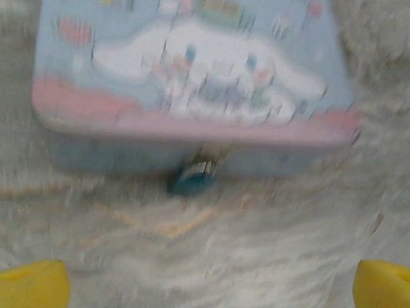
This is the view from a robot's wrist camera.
distance from camera to the tiny blue-teal padlock seen at (197, 174)? Report lengths in inches. No need to be exact. Spell it out.
Answer:
eight inches
With the spot at (196, 4) as zero, what's the depth of the spot at (372, 201)? Report lengths in inches. No need to be exact. Spell it out.
Answer:
four inches
distance the pastel tin seen at (183, 56) and the spot at (42, 280)
Report lengths in inches. No need to be exact. Spell it out.
Answer:
five inches
I'm checking: the pastel tin seen at (183, 56) further than 10 inches from the camera?
Answer:
no
What's nearer the camera in this picture, the spot at (42, 280) or the spot at (338, 64)?
Answer:
the spot at (42, 280)
How far is the spot at (168, 31) from where the picture was taken? Report lengths in inches. No need to be exact. Spell it out.
Answer:
seven inches
What's the range from the camera to the spot at (306, 90)? Report lengths in inches. No need to be exact. Spell it out.
Answer:
eight inches
Check whether the distance from the camera to the spot at (236, 307) is below 3.6 inches.
Answer:
no
